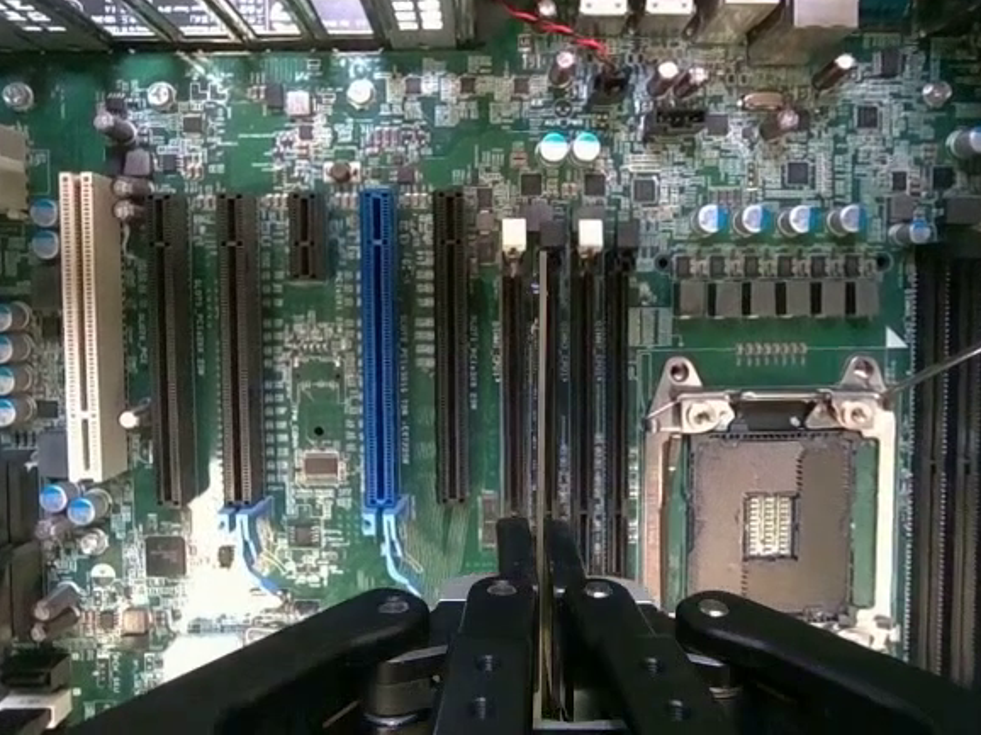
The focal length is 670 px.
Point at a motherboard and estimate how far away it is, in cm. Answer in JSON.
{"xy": [370, 306], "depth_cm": 19.0}
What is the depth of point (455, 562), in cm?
20.2
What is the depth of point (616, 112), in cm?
19.6
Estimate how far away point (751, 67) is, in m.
0.196
